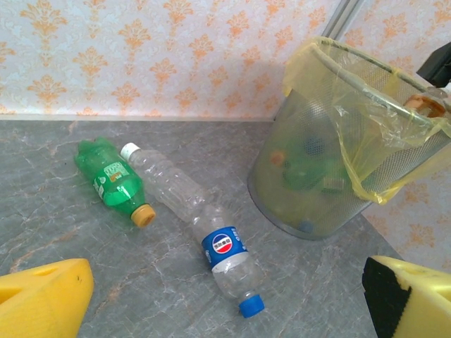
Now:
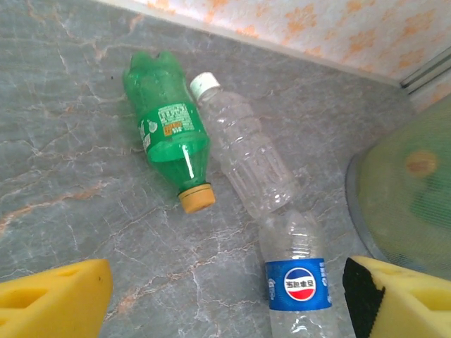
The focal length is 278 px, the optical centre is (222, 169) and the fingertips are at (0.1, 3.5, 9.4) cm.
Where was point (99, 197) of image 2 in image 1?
[77, 236]
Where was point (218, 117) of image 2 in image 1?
[143, 165]
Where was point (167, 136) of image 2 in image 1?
[113, 182]
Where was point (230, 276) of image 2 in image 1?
[181, 262]
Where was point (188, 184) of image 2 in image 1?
[134, 207]
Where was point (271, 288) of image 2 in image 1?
[208, 256]
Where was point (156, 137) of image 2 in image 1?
[106, 185]
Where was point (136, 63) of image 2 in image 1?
[81, 148]
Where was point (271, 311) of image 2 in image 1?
[213, 270]
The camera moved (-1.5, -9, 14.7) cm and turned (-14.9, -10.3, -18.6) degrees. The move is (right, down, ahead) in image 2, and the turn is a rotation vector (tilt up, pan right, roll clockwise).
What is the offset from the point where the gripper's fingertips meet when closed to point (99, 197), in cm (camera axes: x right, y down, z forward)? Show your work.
In image 1: (77, 236)
Lens distortion: small
Without the rotation = (77, 236) rotated by (14.9, 10.3, 18.6) degrees = (135, 124)
Parallax in y = 124 − 197 = -73 px
Pixels from centre = 124 − 169 = -45 px
Depth = (focal length × move down − pixels from centre × move ahead) ÷ parallax = (278 × (-9) − (-45) × 14.7) ÷ (-73) = (-2502 − (-661.5)) ÷ (-73) = -1840.5 ÷ (-73) = 25.2 cm
Right of the camera = (x − centre x) × depth ÷ focal length = (99 − 222) × 25.2 ÷ 278 = -11.1 cm
Down from the camera = (y − centre y) × depth ÷ focal length = (197 − 169) × 25.2 ÷ 278 = 2.5 cm
From the fingertips = (right, down, depth) − fingertips = (-11.1, 2.5, 25.2) − (0.1, 3.5, 9.4) = (-11.2, -1.0, 15.8) cm
Would closing now pinch that exact spot? no
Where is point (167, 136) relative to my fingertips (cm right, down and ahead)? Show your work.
In image 1: (113, 182)
Lens distortion: small
Without the rotation = (113, 182) rotated by (14.9, 10.3, 18.6) degrees = (177, 84)
Parallax in y = 84 − 136 = -52 px
Pixels from centre = 84 − 169 = -85 px
Depth = (focal length × move down − pixels from centre × move ahead) ÷ parallax = (278 × (-9) − (-85) × 14.7) ÷ (-52) = (-2502 − (-1249.5)) ÷ (-52) = -1252.5 ÷ (-52) = 24.1 cm
Right of the camera = (x − centre x) × depth ÷ focal length = (167 − 222) × 24.1 ÷ 278 = -4.8 cm
Down from the camera = (y − centre y) × depth ÷ focal length = (136 − 169) × 24.1 ÷ 278 = -2.9 cm
From the fingertips = (right, down, depth) − fingertips = (-4.8, -2.9, 24.1) − (0.1, 3.5, 9.4) = (-4.9, -6.4, 14.7) cm
Would closing now pinch that exact spot? no
